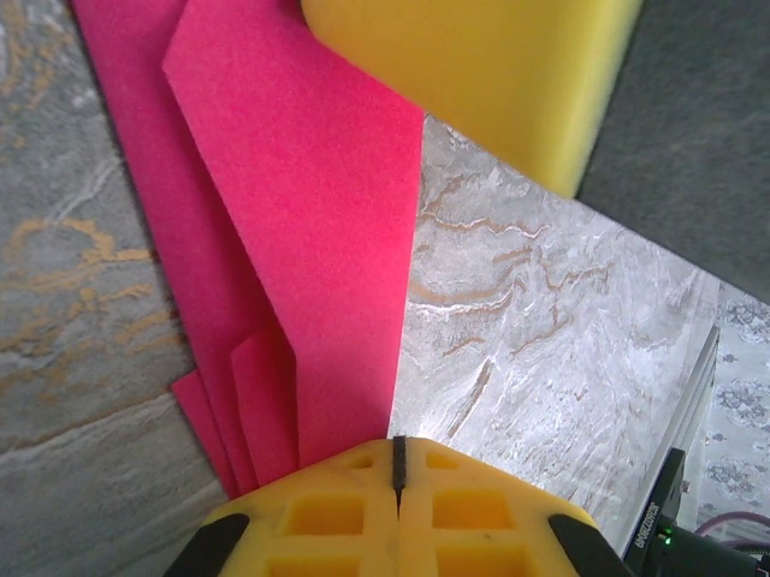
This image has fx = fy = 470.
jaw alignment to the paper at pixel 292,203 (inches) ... 1 to the left and 2 up
